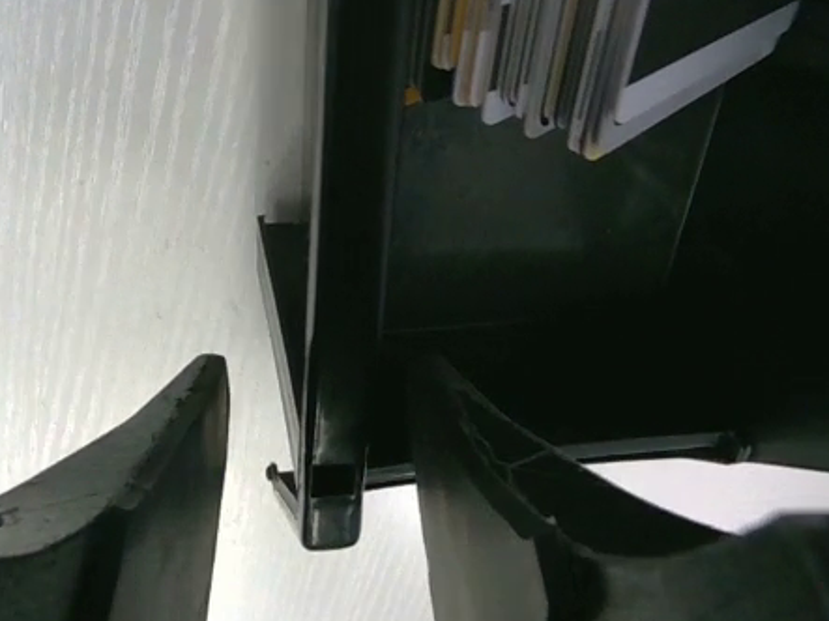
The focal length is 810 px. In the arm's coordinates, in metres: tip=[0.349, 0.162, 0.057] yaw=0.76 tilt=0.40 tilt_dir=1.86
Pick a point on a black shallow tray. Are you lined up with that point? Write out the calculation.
Black shallow tray: pixel (734, 294)
Spot straight below the gripper: (316, 368)
Offset right in the picture ≈ 0.109 m
Offset up in the picture ≈ -0.012 m (measured parallel to the ground, though from here the point appears above the landing spot)
Picture right, in the arm's axes = (cos(yaw), sin(yaw)) = (cos(0.76), sin(0.76)) = (0.725, 0.689)
Picture up, in the arm's axes = (-sin(yaw), cos(yaw)) = (-0.689, 0.725)
Move = offset right × picture right + offset up × picture up = 0.109 × (0.725, 0.689) + (-0.012) × (-0.689, 0.725) = (0.087, 0.066) m
Target = tip + move = (0.349, 0.162) + (0.087, 0.066) = (0.436, 0.228) m
Distance to move = √(0.087² + 0.066²) = 0.109 m
Lined up (within 0.02 m)? 0.109 ≥ 0.02, so no
